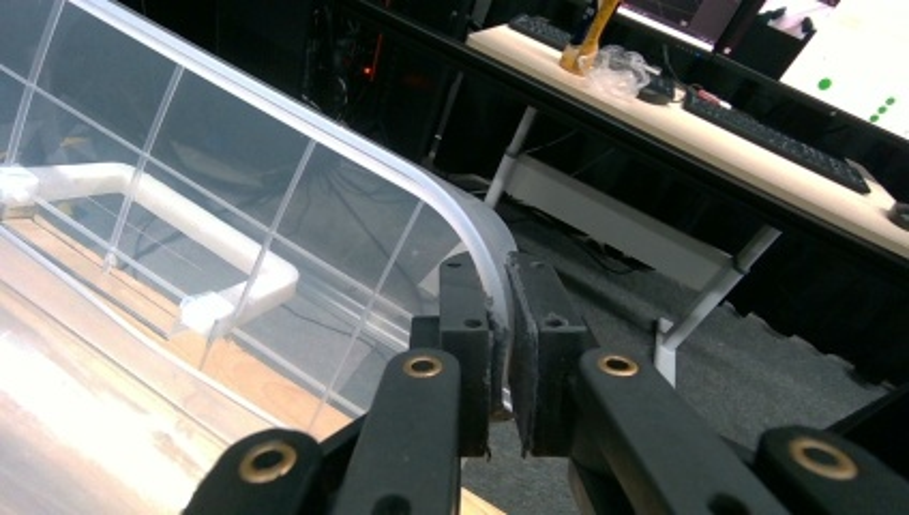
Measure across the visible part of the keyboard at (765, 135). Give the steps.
True span ≈ 43.1 cm
Edges: (685, 98), (865, 183)
Span in pixels = √((865 - 685)² + (183 - 98)²) = 199 px
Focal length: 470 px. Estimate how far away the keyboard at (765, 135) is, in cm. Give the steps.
Distance from the camera = focal length × true span / span in pixels = 470 × 43.1 / 199 = 101.8 cm
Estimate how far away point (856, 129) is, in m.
1.198
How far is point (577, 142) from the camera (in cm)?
159.8
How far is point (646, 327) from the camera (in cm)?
165.2
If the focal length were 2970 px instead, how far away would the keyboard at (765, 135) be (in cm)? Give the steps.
Distance from the camera = focal length × true span / span in pixels = 2970 × 43.1 / 199 = 643.3 cm
